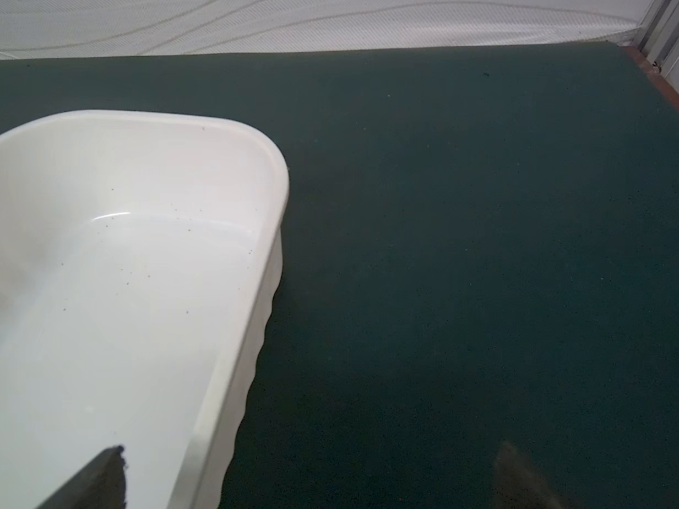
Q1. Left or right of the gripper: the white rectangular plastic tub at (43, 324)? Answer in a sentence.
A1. Compared with the jaws, the white rectangular plastic tub is off to the left.

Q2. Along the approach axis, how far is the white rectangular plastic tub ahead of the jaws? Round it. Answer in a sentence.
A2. Ignoring sideways offset, the white rectangular plastic tub is ahead of the fingertips along the gripper's pointing direction by 10 cm.

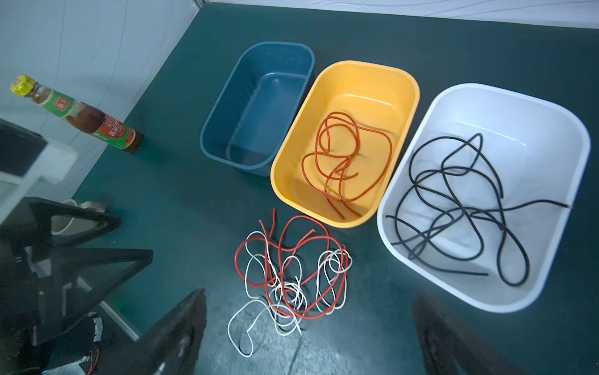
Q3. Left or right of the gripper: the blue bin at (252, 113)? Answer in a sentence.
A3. Compared with the jaws, the blue bin at (252, 113) is off to the left.

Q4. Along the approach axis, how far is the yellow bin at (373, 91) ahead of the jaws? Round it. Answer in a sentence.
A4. Ignoring sideways offset, the yellow bin at (373, 91) is ahead of the fingertips along the gripper's pointing direction by 35 cm.

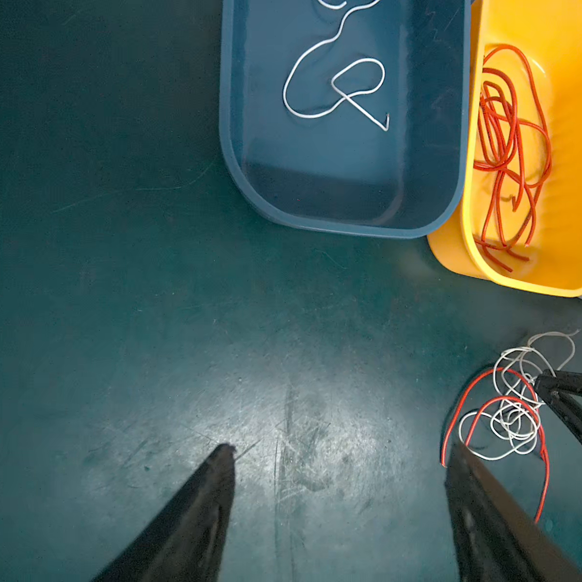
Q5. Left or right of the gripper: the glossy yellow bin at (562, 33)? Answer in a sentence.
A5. Compared with the jaws, the glossy yellow bin at (562, 33) is off to the right.

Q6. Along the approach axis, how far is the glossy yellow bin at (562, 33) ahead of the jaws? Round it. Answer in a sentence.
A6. Ignoring sideways offset, the glossy yellow bin at (562, 33) is ahead of the fingertips along the gripper's pointing direction by 31 cm.

